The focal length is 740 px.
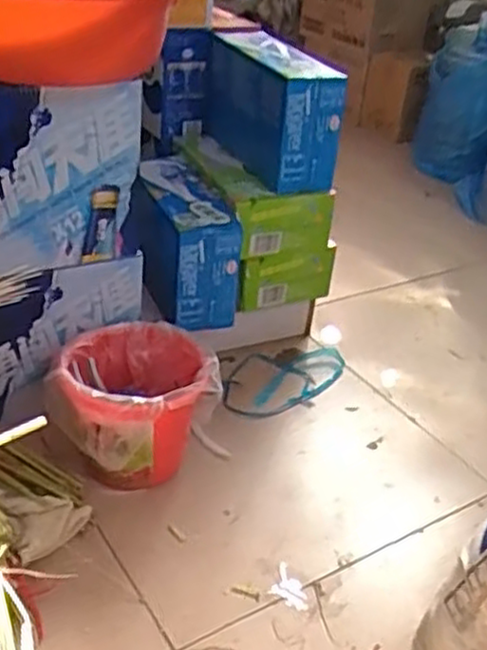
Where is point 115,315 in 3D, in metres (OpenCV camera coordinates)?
(-0.211, -0.016, 1.214)

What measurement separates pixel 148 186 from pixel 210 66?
307mm

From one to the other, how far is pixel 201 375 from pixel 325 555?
1.027 feet

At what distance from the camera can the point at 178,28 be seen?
147.2 centimetres

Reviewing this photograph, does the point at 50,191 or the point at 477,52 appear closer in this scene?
the point at 50,191

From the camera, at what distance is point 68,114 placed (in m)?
1.002

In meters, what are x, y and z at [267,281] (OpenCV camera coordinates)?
(0.045, -0.082, 1.415)

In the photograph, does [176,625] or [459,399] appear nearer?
[176,625]

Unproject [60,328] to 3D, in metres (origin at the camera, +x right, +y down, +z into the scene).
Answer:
(-0.294, 0.005, 1.184)

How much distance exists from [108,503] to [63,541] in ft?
0.339

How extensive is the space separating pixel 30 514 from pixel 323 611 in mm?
418

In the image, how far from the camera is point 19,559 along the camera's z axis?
3.203 feet

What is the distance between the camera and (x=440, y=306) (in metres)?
1.755

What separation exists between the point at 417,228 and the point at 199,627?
4.674 ft

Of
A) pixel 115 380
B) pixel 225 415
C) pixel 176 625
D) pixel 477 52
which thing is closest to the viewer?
pixel 176 625

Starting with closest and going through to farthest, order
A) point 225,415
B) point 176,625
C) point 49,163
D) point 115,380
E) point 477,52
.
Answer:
point 176,625, point 49,163, point 115,380, point 225,415, point 477,52

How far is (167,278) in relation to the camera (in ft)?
4.108

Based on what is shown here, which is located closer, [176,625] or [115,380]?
[176,625]

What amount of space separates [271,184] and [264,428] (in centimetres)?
44.0

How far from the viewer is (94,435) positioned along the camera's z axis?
103.6cm

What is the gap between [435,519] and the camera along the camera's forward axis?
3.750 feet

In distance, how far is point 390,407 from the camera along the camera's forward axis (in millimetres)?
1383

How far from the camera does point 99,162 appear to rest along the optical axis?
3.496ft
